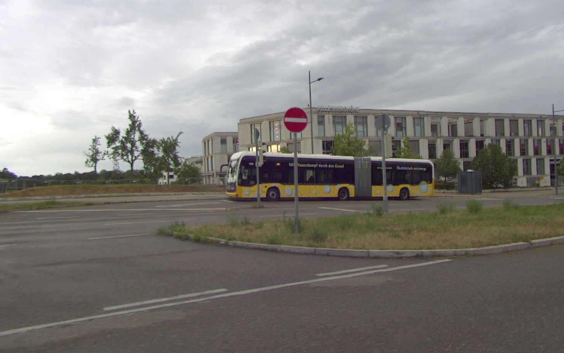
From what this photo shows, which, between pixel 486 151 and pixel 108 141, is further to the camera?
pixel 486 151

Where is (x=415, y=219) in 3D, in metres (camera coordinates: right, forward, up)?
(3.93, 11.37, -1.22)

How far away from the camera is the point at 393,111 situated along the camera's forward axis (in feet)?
223

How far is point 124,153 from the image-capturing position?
34.0 m

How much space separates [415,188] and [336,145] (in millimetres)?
7800

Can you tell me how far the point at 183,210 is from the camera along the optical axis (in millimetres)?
17734

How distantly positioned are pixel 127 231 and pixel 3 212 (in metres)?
10.2

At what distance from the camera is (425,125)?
71.0 metres

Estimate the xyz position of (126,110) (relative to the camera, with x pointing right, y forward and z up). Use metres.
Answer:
(-14.62, 34.91, 5.96)

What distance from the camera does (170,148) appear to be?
141 ft

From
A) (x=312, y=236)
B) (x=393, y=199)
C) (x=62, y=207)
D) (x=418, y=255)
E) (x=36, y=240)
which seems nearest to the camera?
(x=418, y=255)

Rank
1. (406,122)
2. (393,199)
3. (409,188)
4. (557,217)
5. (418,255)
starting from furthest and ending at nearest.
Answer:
1. (406,122)
2. (409,188)
3. (393,199)
4. (557,217)
5. (418,255)

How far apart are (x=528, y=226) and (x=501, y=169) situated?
52.9 m

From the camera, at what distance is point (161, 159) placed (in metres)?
41.4

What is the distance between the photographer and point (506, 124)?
80.2 m

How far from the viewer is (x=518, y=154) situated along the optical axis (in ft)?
268

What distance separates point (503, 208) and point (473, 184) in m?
34.3

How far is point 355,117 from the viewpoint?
216 ft

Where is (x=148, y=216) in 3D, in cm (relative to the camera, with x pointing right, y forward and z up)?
(-533, 1488, -153)

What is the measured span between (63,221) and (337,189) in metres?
19.9

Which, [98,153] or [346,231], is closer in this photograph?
[346,231]

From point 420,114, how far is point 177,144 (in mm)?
47810

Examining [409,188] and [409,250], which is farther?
[409,188]
